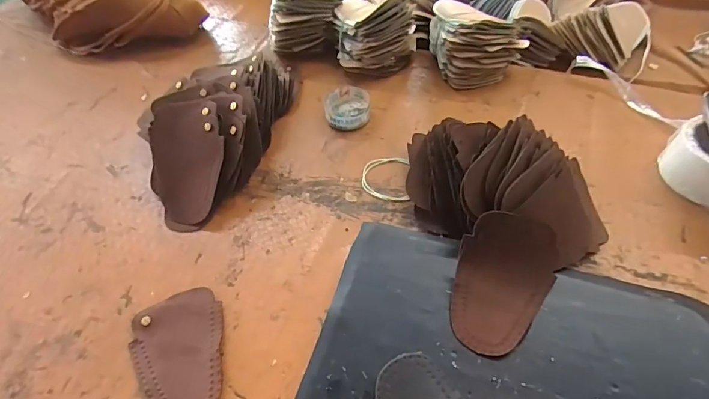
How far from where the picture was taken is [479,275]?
385mm

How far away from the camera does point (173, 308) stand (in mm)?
415

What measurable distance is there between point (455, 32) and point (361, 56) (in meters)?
0.142

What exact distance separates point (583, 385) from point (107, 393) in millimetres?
417

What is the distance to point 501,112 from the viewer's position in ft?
1.924

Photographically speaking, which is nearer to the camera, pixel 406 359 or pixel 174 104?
pixel 406 359

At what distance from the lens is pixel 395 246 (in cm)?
42.8

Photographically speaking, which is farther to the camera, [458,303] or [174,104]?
[174,104]

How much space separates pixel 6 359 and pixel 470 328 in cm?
44.1

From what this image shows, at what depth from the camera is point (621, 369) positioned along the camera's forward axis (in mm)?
343

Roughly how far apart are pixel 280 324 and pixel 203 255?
0.413 ft

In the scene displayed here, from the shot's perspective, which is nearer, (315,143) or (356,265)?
(356,265)

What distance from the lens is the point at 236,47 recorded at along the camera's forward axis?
0.719 meters

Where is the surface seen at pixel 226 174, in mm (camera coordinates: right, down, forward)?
(-151, -29, 477)

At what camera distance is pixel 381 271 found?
0.413 m

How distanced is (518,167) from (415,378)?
22.1 cm

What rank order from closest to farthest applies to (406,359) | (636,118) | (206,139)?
(406,359)
(206,139)
(636,118)

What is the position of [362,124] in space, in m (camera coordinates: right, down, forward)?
(0.011, -0.105, 0.565)

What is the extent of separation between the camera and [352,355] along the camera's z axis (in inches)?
14.24

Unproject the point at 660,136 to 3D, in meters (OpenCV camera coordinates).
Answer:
(0.401, -0.083, 0.534)

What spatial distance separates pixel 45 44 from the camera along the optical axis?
74.8cm

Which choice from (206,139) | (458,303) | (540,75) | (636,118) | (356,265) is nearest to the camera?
(458,303)

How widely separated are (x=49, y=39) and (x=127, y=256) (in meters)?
0.555
